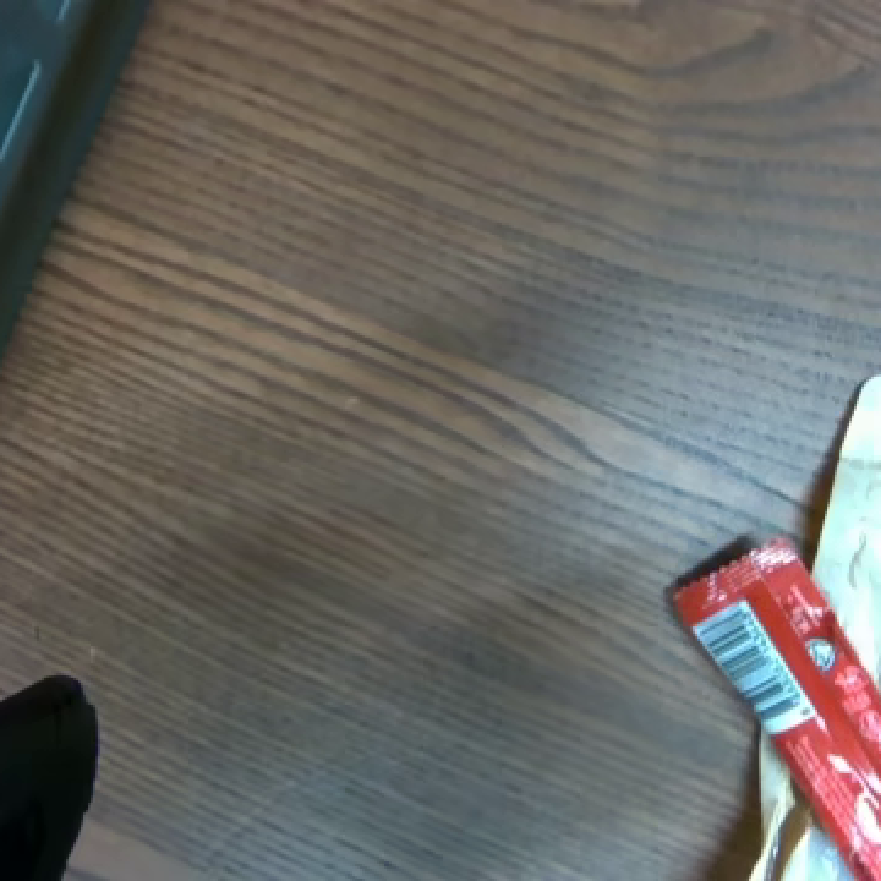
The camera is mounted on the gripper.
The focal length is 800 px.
I need to move sideways to line up with the red stick packet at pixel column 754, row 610, and the move is 7 centimetres right.
Measured along the approach axis, the fingertips are short of the red stick packet by 10 centimetres.
